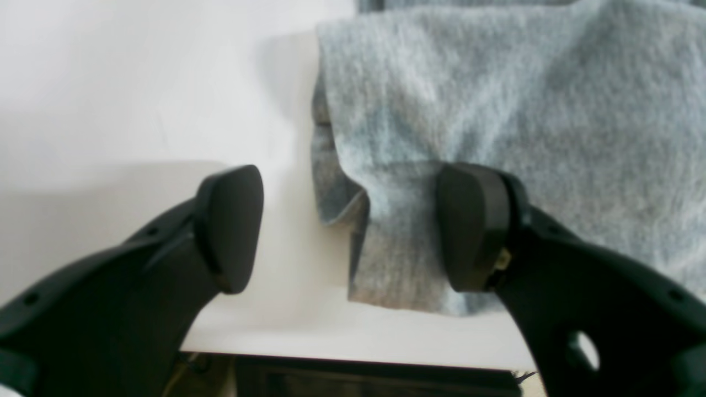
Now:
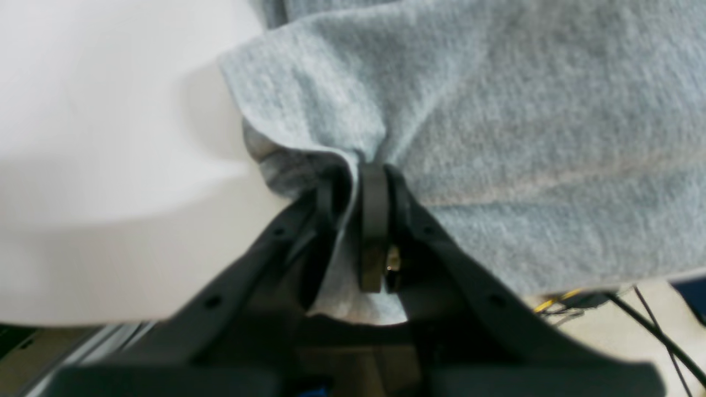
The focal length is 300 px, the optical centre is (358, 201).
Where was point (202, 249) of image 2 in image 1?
[267, 301]
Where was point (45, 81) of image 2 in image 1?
[148, 132]
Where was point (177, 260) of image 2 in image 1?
[241, 308]
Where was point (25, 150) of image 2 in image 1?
[112, 188]
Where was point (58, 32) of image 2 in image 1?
[171, 93]
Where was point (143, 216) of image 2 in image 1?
hidden
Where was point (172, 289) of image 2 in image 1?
[229, 333]
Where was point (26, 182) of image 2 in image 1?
[105, 216]
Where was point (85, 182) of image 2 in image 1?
hidden
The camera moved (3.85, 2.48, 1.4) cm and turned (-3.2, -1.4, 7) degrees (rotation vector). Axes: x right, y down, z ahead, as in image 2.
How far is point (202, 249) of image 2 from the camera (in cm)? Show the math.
Same point in image 1: (267, 301)
Lens distortion: small
Without the rotation = (267, 301) rotated by (3.2, 1.4, -7) degrees = (288, 292)
Shift in x = 288 − 202 = 86 px
Pixels from centre = 288 − 358 = -70 px
Depth = (focal length × move right − pixels from centre × move ahead) ÷ shift = (300 × 3.85 − (-70) × 1.4) ÷ 86 = (1155 − (-98)) ÷ 86 = 1253 ÷ 86 = 14.6 cm
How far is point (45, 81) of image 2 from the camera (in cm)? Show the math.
Same point in image 1: (148, 132)
Lens distortion: too large to triangulate
Estimated depth ≈ 13.2 cm
